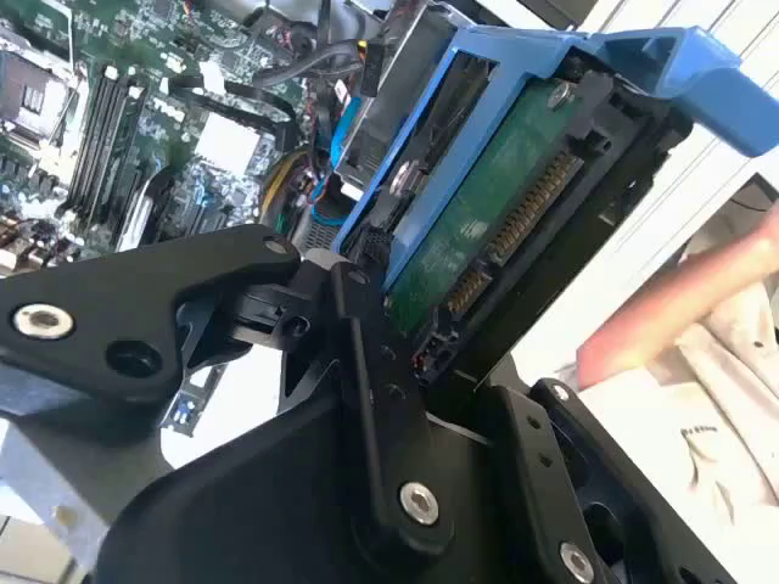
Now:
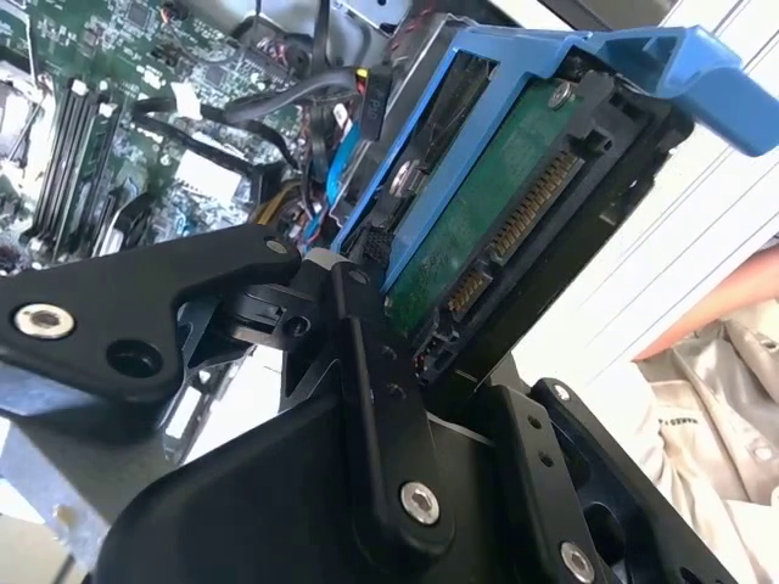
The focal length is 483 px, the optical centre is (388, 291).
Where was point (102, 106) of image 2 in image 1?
[132, 89]
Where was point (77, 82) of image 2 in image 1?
[109, 67]
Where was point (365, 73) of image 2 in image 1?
[365, 44]
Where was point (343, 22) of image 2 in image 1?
[341, 11]
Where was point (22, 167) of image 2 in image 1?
[59, 146]
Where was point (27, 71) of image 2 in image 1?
[66, 59]
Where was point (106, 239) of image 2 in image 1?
[138, 206]
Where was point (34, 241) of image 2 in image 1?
[69, 213]
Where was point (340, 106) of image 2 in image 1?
[340, 83]
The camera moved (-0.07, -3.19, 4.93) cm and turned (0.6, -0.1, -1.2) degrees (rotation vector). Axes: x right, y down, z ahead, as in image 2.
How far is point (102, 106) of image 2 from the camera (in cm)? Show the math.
Same point in image 1: (132, 89)
Lens distortion: small
Corrected for the turn = (132, 89) rotated by (-0.6, 0.1, 1.2) degrees = (138, 90)
Parallax in x = 138 − 102 = 36 px
Pixels from centre = 138 − 388 = -250 px
Depth = (focal length × move right − pixels from centre × move ahead) ÷ parallax = (483 × (-0.07) − (-250) × 4.93) ÷ 36 = (-33.81 − (-1232.5)) ÷ 36 = 1198.69 ÷ 36 = 33.3 cm
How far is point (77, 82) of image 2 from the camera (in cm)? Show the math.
Same point in image 1: (109, 67)
Lens distortion: small
Corrected for the turn = (109, 67) rotated by (-0.6, 0.1, 1.2) degrees = (116, 68)
Parallax in x = 116 − 77 = 39 px
Pixels from centre = 116 − 388 = -272 px
Depth = (focal length × move right − pixels from centre × move ahead) ÷ parallax = (483 × (-0.07) − (-272) × 4.93) ÷ 39 = (-33.81 − (-1340.96)) ÷ 39 = 1307.15 ÷ 39 = 33.5 cm
